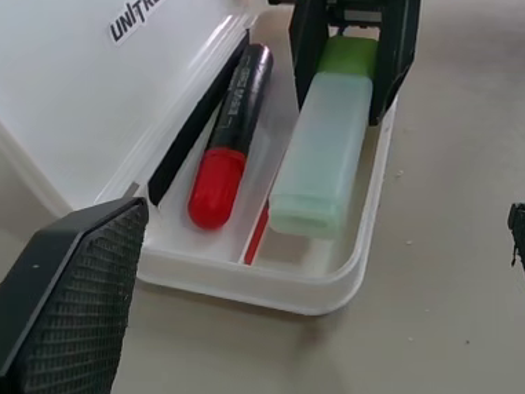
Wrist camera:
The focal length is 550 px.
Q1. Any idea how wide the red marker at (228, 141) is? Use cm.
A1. ~1.7 cm

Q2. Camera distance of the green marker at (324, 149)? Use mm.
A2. ~204 mm

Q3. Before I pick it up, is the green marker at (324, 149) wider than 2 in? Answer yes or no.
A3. no

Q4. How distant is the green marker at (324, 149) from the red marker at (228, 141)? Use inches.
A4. ~1.9 in

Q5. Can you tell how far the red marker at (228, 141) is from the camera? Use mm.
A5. ~232 mm

